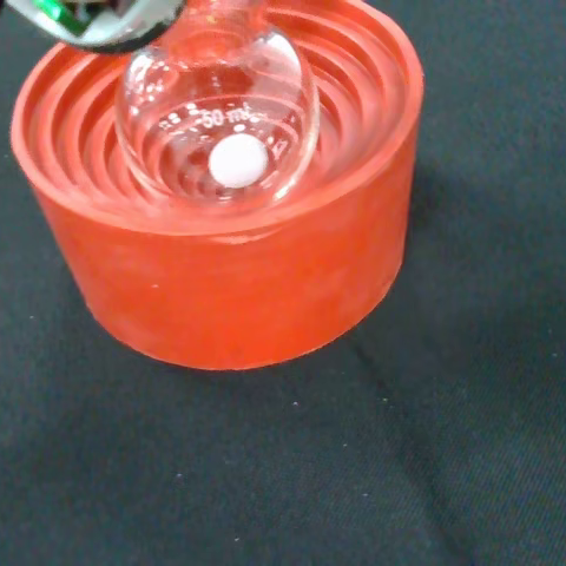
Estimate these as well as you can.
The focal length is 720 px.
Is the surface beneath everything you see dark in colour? Yes, it is a dark, nearly black cloth.
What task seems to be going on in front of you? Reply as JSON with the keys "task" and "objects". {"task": "handling lab glassware, possibly placing it on or lifting it from its support", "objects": ["clear glass flask", "red-orange ringed stand"]}
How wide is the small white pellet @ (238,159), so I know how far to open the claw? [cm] 1.3 cm
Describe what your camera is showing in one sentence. A clear round glass flask with a white round object showing in it sits in a red-orange ringed stand on a dark cloth, with part of a device visible at the top left.
